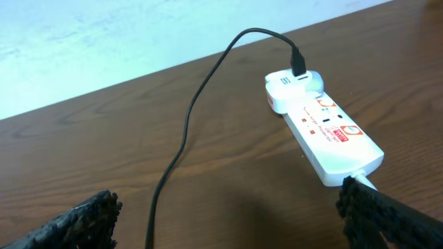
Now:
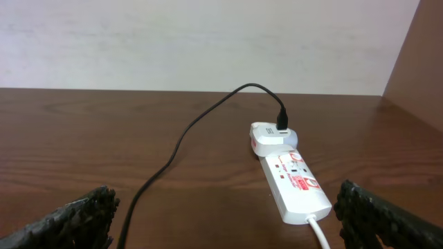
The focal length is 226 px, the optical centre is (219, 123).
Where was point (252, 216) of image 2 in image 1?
[286, 186]
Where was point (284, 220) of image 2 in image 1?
[326, 184]
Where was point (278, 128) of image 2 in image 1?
[295, 74]
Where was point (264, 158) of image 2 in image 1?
[286, 114]
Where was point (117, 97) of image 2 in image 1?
[121, 90]
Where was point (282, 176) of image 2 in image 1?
[312, 131]
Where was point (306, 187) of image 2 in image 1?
[346, 138]
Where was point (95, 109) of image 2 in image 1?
[103, 109]
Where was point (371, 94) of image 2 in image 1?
out of view
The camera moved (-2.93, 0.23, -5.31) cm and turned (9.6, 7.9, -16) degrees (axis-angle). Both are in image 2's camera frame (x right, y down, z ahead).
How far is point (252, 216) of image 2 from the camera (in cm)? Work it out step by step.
In image 1: (286, 186)
Lens distortion: small
Corrected for the turn = (286, 186) rotated by (-9.6, -7.9, 16) degrees = (231, 239)
Shift in y = 239 − 216 = 23 px
Pixels from centre = 239 − 123 = 116 px
Depth = (focal length × move down − pixels from centre × move ahead) ÷ shift = (226 × 0.23 − 116 × (-5.31)) ÷ 23 = (51.98 − (-615.96)) ÷ 23 = 667.94 ÷ 23 = 29.0 cm
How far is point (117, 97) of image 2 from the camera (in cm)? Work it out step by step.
In image 1: (121, 90)
Lens distortion: small
Corrected for the turn = (121, 90) rotated by (-9.6, -7.9, 16) degrees = (93, 95)
Shift in x = 93 − 117 = -24 px
Pixels from centre = 93 − 219 = -126 px
Depth = (focal length × move right − pixels from centre × move ahead) ÷ shift = (226 × (-2.93) − (-126) × (-5.31)) ÷ (-24) = (-662.18 − 669.06) ÷ (-24) = -1331.24 ÷ (-24) = 55.5 cm
